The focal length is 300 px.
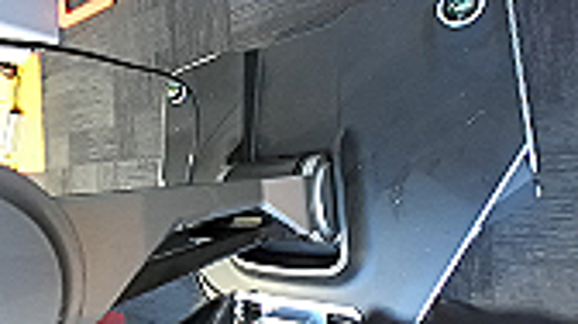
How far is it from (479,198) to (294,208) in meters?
0.233

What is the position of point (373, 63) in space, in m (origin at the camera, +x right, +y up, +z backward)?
(0.141, 0.154, -0.457)

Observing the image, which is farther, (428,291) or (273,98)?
(273,98)

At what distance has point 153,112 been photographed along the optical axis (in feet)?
3.638

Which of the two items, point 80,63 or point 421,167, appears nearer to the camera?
point 421,167

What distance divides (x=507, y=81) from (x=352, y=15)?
0.244 metres

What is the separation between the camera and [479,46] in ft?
1.267

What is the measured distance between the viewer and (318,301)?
0.459 m

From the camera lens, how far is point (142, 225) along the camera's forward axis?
0.657ft

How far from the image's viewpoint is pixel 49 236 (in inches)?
5.61

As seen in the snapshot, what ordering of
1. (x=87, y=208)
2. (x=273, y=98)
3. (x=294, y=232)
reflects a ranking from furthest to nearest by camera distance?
(x=273, y=98), (x=294, y=232), (x=87, y=208)

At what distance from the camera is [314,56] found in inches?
21.80

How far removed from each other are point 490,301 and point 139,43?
1.328 meters

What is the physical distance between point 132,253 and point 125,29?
1243 millimetres

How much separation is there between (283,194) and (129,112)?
1.055 meters

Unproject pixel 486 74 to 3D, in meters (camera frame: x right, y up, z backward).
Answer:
(0.263, 0.115, -0.381)

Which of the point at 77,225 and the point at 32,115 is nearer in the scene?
the point at 77,225

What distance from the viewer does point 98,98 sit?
1.277 meters

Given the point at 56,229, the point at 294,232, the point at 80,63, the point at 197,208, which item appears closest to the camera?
the point at 56,229

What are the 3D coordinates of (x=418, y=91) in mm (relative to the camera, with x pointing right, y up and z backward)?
(193, 103, -420)

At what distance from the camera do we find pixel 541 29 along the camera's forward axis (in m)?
0.567

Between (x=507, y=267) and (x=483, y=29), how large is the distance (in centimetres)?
49.1

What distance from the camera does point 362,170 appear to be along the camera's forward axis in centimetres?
44.6
